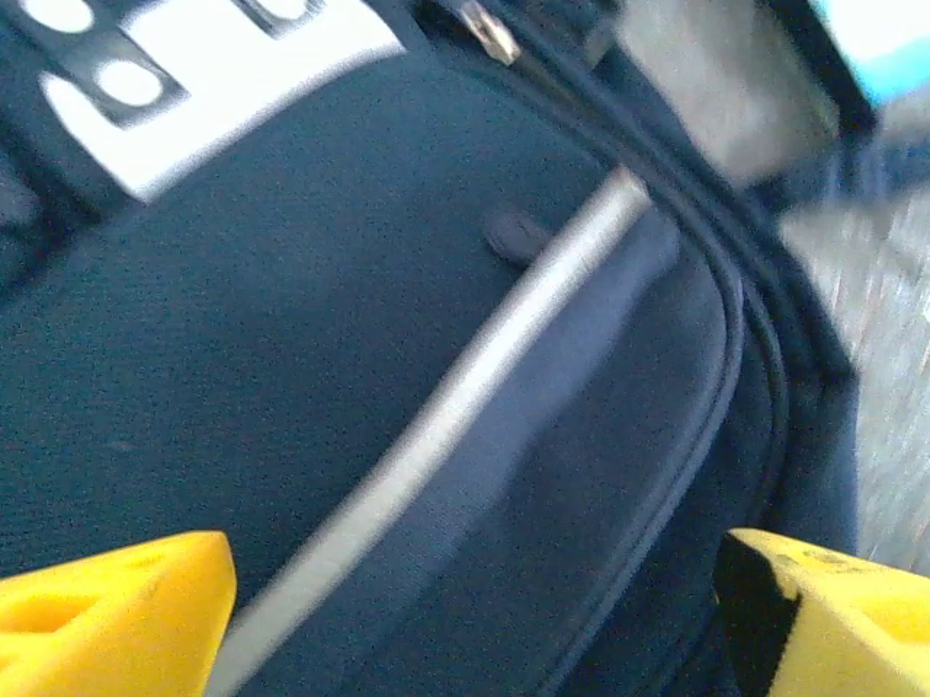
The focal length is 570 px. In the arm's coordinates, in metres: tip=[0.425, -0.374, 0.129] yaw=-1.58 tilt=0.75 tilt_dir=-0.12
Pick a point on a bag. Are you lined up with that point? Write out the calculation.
Bag: at (259, 246)
Spot straight below the gripper: (449, 549)
Gap right in the picture ≈ -0.051 m
Gap up in the picture ≈ 0.078 m
Picture right, in the arm's axes = (cos(yaw), sin(yaw)) = (cos(-1.58), sin(-1.58)) = (-0.009, -1.000)
Picture up, in the arm's axes = (-sin(yaw), cos(yaw)) = (1.000, -0.009)
Move = gap right × picture right + gap up × picture up = -0.051 × (-0.009, -1.000) + 0.078 × (1.000, -0.009) = (0.078, 0.050) m
New position = tip + move = (0.425, -0.374) + (0.078, 0.050) = (0.503, -0.324) m
Distance to move = √(0.078² + 0.050²) = 0.093 m
Lined up (within 0.02 m)? 0.093 ≥ 0.02, so no
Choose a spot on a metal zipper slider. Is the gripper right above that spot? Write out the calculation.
Metal zipper slider: at (486, 28)
Spot straight below the gripper: (449, 549)
Gap right in the picture ≈ 0.015 m
Gap up in the picture ≈ 0.172 m
Picture right, in the arm's axes = (cos(yaw), sin(yaw)) = (cos(-1.58), sin(-1.58)) = (-0.009, -1.000)
Picture up, in the arm's axes = (-sin(yaw), cos(yaw)) = (1.000, -0.009)
Move = gap right × picture right + gap up × picture up = 0.015 × (-0.009, -1.000) + 0.172 × (1.000, -0.009) = (0.172, -0.017) m
New position = tip + move = (0.425, -0.374) + (0.172, -0.017) = (0.597, -0.391) m
Distance to move = √(0.172² + (-0.017)²) = 0.173 m
Lined up (within 0.02 m)? 0.173 ≥ 0.02, so no
